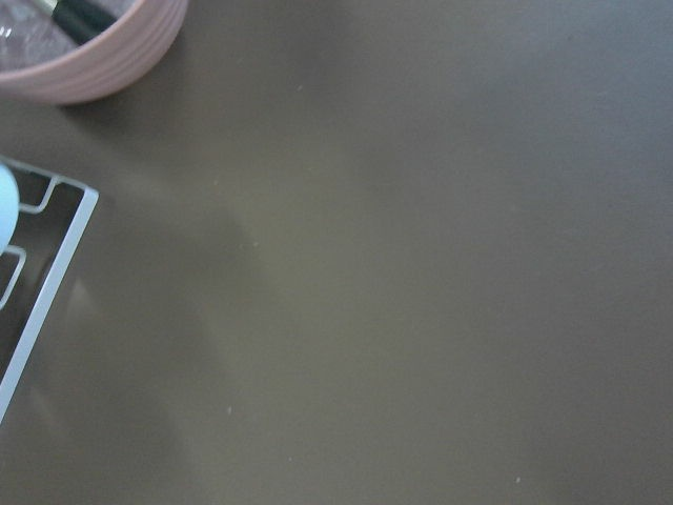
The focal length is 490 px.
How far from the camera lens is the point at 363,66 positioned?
343 mm

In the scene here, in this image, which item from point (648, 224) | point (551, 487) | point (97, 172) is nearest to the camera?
point (551, 487)

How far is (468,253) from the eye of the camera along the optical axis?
0.317 m

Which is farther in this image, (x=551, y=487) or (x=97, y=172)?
(x=97, y=172)

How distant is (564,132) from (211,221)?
0.244 metres

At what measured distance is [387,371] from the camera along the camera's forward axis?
30.8 cm

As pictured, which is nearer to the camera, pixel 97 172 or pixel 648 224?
pixel 648 224

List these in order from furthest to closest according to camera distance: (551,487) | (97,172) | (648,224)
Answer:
(97,172) → (648,224) → (551,487)

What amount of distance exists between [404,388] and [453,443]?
0.143 feet

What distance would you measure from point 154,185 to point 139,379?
0.130m

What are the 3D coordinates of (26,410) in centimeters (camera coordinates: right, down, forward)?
(-20.3, 10.2, 31.8)

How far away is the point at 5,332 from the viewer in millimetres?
324

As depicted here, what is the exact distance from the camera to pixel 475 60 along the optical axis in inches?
13.33

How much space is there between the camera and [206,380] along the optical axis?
1.030 feet

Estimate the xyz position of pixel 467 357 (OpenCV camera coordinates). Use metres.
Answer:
(0.082, 0.064, 0.306)

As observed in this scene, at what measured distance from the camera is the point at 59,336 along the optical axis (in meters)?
0.325

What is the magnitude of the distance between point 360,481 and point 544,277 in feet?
0.562

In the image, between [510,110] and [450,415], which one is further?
[510,110]

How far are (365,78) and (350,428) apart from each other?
0.234 meters

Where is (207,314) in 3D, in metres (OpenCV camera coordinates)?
(-0.085, 0.038, 0.321)

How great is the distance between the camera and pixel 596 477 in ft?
0.952

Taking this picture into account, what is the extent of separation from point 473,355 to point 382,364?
0.057m

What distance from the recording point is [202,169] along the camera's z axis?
0.338 meters
